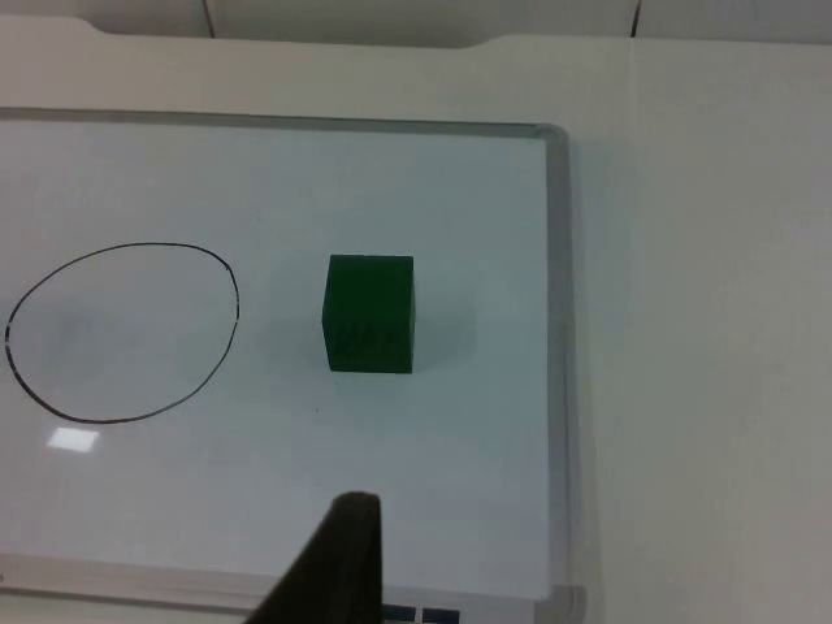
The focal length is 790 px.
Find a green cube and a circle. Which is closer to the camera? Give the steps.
Green cube: at (371, 298), depth ≈ 43.6 cm
Circle: at (125, 330), depth ≈ 49.8 cm
Comparison: 43.6 < 49.8
Closer to the camera: green cube
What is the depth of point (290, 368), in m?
0.473
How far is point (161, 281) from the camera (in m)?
0.524
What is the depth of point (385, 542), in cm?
40.0
